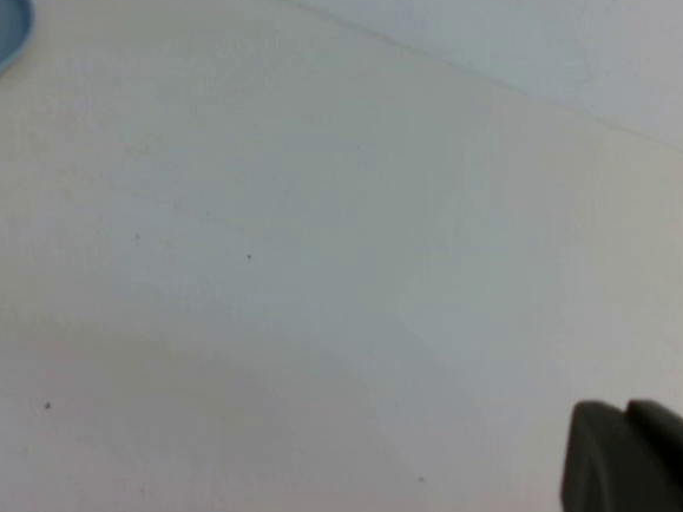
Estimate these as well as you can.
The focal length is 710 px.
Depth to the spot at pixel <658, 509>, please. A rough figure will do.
83 mm.
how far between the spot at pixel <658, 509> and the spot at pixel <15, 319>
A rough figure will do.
252 mm.
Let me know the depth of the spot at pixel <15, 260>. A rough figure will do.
296 mm.
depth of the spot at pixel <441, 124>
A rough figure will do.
511 mm.
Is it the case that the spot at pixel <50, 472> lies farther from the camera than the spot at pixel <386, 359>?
No.
